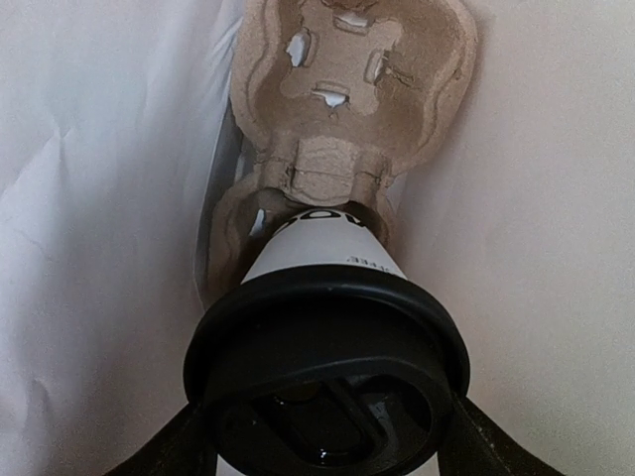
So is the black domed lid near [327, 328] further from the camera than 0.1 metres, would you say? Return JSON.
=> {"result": false}
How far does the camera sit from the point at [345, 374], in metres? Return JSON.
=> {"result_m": 0.063}
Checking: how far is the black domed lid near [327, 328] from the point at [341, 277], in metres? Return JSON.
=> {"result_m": 0.012}
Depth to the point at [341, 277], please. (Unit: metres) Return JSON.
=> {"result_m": 0.076}
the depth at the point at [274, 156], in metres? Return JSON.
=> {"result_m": 0.157}
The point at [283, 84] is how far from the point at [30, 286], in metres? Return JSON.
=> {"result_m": 0.183}
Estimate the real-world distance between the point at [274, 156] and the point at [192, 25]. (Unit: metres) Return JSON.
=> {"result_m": 0.088}
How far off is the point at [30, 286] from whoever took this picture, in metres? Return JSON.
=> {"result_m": 0.142}
